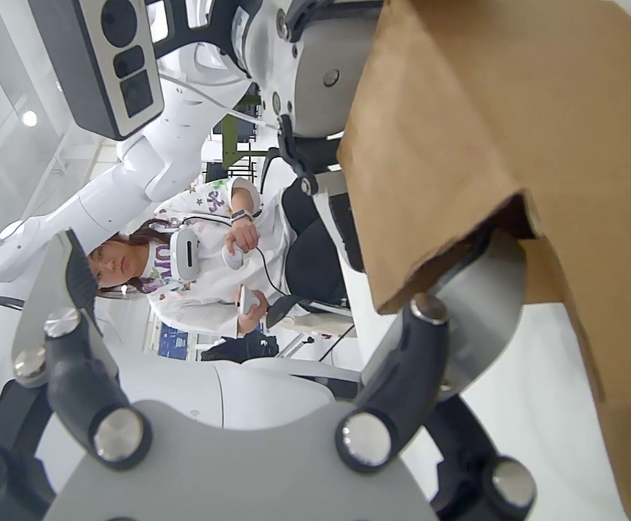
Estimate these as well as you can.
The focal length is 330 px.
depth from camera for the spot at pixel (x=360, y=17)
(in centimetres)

12 centimeters

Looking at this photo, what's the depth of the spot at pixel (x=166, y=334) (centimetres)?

519 centimeters

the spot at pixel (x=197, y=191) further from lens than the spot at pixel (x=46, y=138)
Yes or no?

no

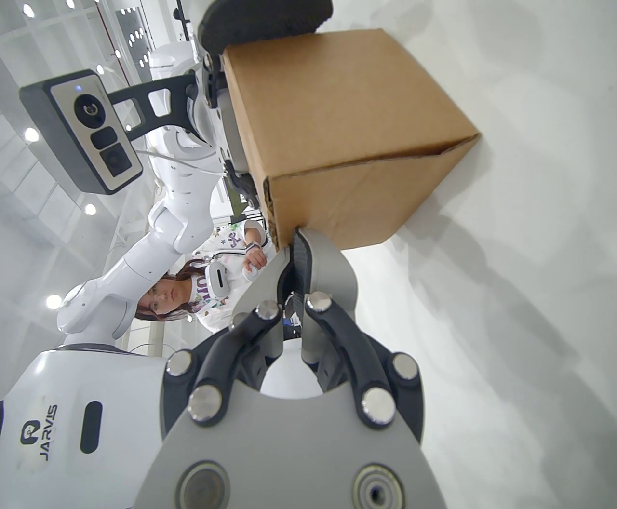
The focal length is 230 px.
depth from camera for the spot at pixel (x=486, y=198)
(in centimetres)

8 centimeters

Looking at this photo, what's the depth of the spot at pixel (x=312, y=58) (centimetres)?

10 centimeters

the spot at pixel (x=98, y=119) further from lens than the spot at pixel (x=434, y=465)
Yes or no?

no

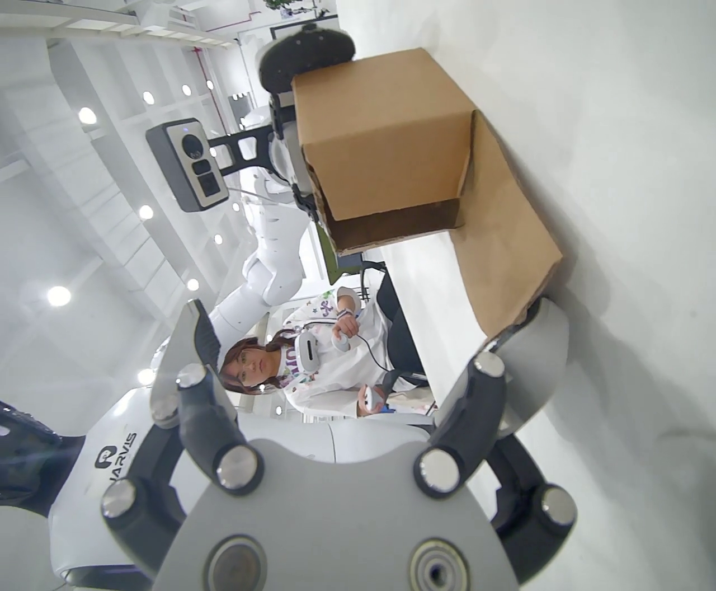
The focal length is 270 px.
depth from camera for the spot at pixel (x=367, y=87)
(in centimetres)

13 centimeters

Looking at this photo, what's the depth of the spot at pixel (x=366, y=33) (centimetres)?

29 centimeters

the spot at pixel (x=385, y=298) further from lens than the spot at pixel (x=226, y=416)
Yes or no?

yes

